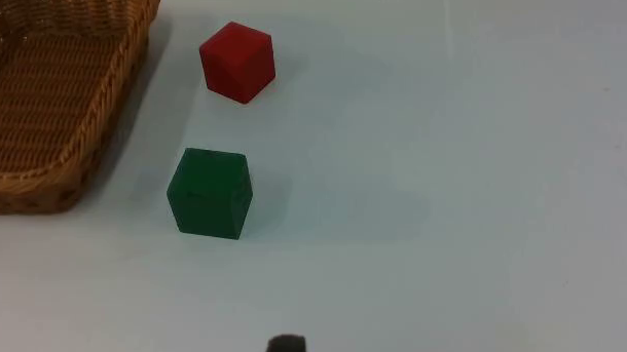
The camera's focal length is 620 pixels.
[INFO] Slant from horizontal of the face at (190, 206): 90 degrees
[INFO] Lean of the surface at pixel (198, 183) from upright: 89 degrees
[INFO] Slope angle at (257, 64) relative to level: 89 degrees
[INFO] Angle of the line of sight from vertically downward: 43 degrees
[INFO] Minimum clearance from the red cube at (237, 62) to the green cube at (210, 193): 0.110 m
